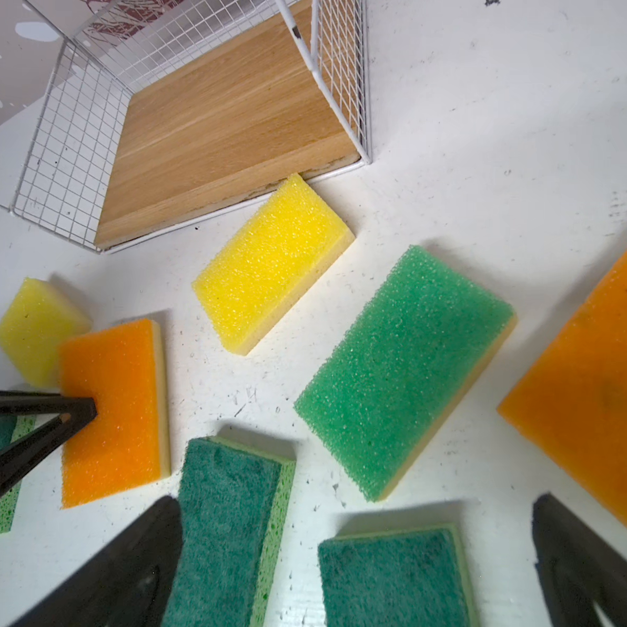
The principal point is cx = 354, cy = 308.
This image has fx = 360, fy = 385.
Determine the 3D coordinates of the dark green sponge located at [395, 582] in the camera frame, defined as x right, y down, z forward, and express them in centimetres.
(1.8, 11.7, 16.3)
